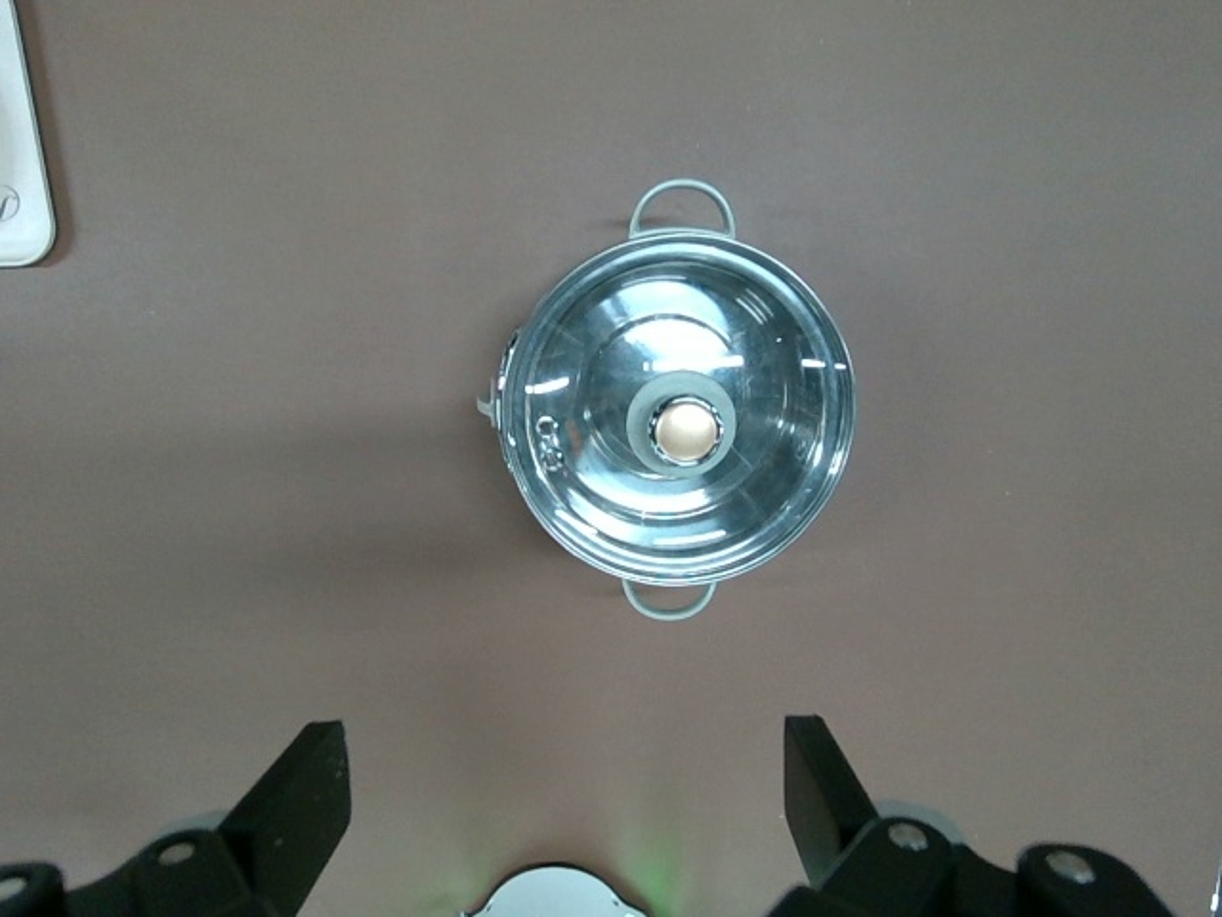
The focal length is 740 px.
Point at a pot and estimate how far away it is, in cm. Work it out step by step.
Position in the image: (669, 405)
Edge pixels: (552, 535), (804, 282)
Span in pixels = sqrt((804 - 552)**2 + (535 - 282)**2) = 357 px
Actual span ~ 24.5 cm
Distance from the camera = focal length * actual span / span in pixels = 740 * 24.5 / 357 = 50.8 cm
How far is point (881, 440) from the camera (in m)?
0.65
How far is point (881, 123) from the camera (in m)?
0.59
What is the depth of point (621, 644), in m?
0.68
